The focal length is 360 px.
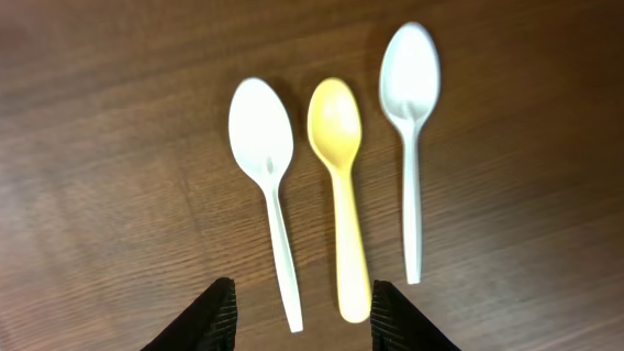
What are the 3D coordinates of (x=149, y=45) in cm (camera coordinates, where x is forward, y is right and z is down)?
(21.0, -9.8, -7.9)

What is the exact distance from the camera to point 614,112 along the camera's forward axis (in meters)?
0.253

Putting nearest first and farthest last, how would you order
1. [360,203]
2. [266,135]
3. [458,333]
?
[266,135], [360,203], [458,333]

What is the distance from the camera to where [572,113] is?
25.0cm

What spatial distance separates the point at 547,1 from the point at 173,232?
0.291 m

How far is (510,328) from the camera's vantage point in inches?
10.44

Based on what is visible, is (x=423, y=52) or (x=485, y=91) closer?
(x=423, y=52)

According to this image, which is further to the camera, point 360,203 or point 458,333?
point 458,333

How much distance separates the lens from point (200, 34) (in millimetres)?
213

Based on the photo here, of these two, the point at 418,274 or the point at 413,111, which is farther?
the point at 418,274

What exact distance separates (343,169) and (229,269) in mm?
99

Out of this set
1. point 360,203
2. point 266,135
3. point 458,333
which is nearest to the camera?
point 266,135

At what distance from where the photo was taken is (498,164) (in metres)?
0.248

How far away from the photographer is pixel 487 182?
0.248m

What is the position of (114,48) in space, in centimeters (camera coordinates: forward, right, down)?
(20.8, -11.9, -7.6)

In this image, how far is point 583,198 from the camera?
25.9 cm

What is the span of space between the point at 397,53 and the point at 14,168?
24.2cm

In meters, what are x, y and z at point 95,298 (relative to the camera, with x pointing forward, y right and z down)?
(0.226, -0.140, 0.079)

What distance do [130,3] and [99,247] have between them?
0.151 metres

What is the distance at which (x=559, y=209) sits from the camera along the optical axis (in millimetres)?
258

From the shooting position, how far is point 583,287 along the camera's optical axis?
0.881 ft

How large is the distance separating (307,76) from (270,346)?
0.595 feet

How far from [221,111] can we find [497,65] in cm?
18.5
